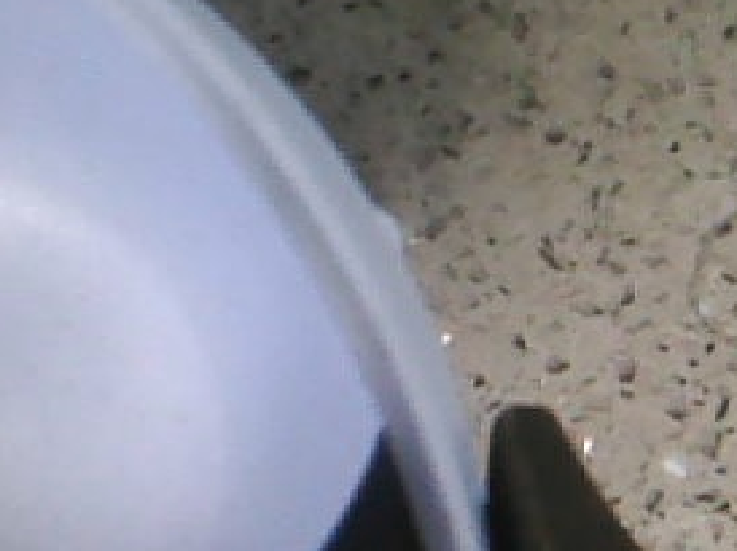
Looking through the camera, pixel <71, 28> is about 4.9 inches away.
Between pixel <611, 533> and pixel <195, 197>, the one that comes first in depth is pixel <611, 533>.
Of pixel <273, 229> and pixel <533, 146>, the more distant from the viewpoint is pixel <533, 146>.
